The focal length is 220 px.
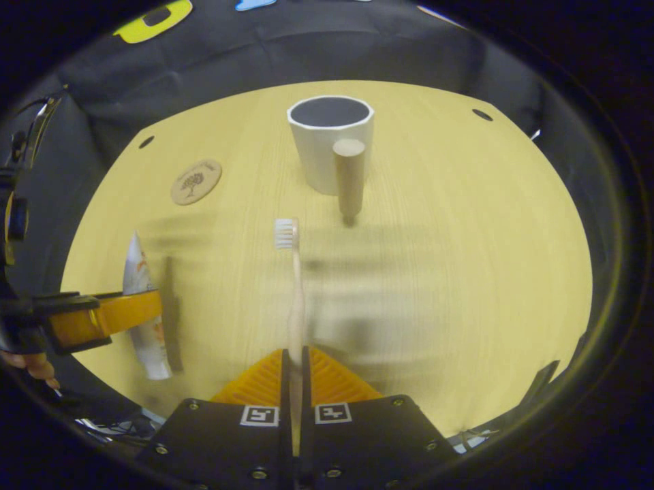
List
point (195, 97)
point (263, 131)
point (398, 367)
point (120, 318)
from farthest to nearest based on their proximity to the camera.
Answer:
point (195, 97), point (263, 131), point (398, 367), point (120, 318)

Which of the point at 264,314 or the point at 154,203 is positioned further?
the point at 154,203

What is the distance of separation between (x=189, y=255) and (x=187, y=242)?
0.021 meters

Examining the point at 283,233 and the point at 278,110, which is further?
the point at 278,110

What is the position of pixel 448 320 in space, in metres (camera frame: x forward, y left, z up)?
(0.175, -0.119, -0.078)

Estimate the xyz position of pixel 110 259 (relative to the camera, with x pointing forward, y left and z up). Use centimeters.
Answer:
(22.3, 34.4, -2.4)

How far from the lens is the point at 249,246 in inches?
8.66

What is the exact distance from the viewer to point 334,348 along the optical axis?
0.569ft

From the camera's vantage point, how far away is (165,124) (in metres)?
0.404

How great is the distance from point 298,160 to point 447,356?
308mm

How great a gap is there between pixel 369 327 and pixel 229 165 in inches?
11.63

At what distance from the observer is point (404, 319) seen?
0.180 m

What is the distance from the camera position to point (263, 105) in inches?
14.68

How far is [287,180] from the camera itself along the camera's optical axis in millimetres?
255

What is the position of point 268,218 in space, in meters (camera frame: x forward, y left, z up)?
(0.233, 0.063, 0.033)

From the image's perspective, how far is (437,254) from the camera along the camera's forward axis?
7.96 inches

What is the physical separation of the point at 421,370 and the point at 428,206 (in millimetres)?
190

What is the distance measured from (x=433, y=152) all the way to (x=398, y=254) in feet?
0.626

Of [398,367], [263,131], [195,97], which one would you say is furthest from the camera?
[195,97]

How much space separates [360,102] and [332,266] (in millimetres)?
185

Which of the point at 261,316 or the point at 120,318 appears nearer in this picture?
the point at 120,318

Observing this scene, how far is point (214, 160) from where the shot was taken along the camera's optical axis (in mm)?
285

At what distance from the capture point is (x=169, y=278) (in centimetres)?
20.9
